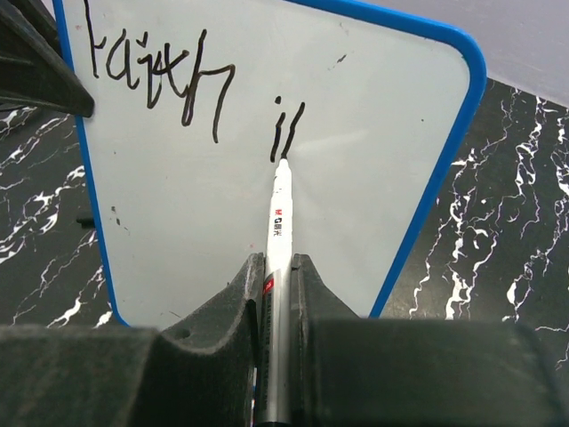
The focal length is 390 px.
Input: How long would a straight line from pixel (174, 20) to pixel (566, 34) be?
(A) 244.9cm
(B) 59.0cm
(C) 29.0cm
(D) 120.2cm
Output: B
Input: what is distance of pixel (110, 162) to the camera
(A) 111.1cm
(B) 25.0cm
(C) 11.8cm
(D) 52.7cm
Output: B
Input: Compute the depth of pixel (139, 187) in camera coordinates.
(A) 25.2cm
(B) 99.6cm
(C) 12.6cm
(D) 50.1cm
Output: A
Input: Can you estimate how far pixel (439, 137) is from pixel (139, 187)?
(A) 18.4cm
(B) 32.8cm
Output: A
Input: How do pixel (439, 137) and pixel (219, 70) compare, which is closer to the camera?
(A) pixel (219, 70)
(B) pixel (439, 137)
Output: B
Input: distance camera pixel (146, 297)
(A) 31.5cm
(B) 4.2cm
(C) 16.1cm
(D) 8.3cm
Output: A
